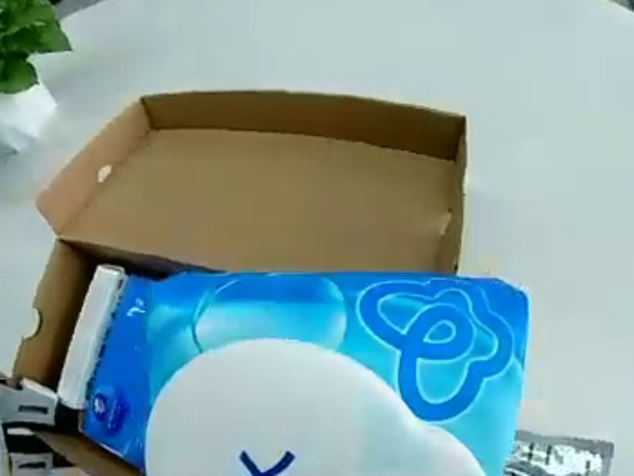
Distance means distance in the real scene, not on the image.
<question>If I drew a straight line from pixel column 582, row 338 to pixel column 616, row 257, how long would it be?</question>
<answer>Around 93 mm, point to point.</answer>
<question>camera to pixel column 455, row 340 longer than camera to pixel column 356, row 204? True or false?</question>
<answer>false</answer>
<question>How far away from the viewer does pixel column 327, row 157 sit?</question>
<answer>Depth: 295 mm.</answer>
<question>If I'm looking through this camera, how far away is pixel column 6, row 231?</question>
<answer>Close to 447 mm.</answer>
